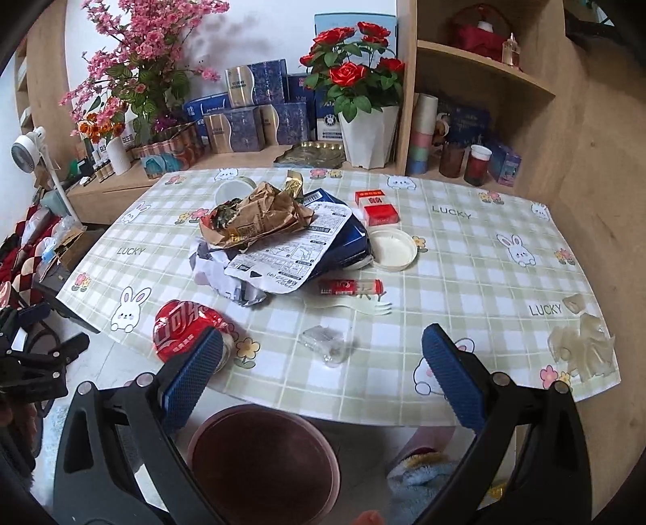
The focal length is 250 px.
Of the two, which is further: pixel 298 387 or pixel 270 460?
pixel 270 460

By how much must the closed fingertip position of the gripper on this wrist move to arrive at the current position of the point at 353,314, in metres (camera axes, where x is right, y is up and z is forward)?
(0.038, -0.035, 0.187)

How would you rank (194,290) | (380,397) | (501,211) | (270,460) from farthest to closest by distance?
(501,211) > (270,460) > (194,290) > (380,397)

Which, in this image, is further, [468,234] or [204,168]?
[204,168]

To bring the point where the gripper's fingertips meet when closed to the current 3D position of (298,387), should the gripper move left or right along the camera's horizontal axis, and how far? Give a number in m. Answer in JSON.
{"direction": "left", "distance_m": 0.029}

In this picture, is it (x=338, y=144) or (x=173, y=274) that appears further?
(x=338, y=144)

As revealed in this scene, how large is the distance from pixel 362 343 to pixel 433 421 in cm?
13.1

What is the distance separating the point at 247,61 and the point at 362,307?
1024mm

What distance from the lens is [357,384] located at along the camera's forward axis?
0.821 ft

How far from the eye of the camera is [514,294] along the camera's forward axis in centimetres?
31.8

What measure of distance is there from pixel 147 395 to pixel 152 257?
17.67 inches

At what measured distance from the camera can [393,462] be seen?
0.490m

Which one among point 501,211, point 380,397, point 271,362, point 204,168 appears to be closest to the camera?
point 380,397

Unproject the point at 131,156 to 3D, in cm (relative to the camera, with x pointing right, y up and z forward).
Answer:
(-105.0, 56.4, 97.4)

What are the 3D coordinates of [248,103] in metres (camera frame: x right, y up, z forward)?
(-0.267, 0.550, 0.730)

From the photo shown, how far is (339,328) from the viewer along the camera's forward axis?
0.302 metres

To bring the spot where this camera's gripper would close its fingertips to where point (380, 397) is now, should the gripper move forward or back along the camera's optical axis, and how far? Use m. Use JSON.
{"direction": "forward", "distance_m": 0.108}

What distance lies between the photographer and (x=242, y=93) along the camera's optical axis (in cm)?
69.6

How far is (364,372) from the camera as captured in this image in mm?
260

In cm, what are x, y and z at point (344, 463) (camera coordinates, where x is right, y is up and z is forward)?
(5.9, -57.9, 52.6)

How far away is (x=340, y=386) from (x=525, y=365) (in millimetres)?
259

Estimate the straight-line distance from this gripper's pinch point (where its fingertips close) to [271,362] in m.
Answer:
0.178

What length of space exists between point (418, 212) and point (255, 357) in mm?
400

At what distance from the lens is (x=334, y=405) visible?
9.22 inches

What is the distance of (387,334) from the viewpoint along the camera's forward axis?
11.58 inches

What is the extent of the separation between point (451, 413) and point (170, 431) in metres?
0.276

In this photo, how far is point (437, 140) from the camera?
2.313 ft
